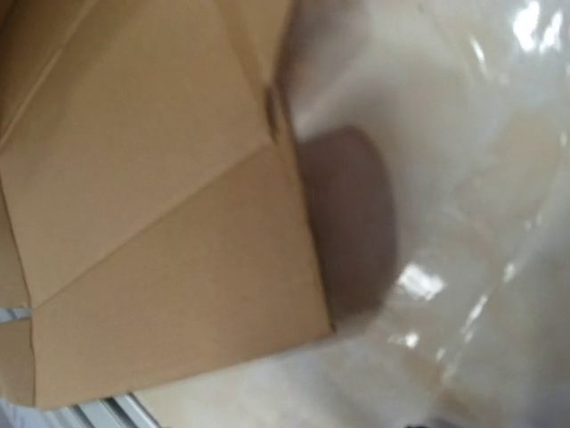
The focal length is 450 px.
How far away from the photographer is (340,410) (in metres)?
0.11

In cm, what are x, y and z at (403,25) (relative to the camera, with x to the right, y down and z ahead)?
(2.7, -4.2, 9.4)

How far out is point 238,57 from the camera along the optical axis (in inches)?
4.79

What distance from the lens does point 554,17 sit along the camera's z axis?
7.6 centimetres

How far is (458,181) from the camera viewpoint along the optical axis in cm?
9.0

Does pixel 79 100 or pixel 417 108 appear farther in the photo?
pixel 79 100

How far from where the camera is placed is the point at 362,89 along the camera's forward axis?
3.98 inches

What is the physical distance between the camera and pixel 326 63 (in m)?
0.11

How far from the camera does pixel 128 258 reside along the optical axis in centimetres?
15.9

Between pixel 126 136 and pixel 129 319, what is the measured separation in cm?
6.7

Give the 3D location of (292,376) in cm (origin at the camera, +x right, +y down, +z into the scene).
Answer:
(0.3, 4.4, 12.0)

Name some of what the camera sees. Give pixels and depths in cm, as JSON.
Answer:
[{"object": "cardboard", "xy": [160, 223], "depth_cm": 14.6}]

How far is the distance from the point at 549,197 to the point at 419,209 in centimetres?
2.7

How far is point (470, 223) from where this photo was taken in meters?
0.09

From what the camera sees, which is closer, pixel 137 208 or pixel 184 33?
pixel 184 33

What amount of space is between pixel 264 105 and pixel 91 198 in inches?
3.60

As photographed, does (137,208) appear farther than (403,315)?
Yes

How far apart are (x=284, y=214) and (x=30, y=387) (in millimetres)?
176
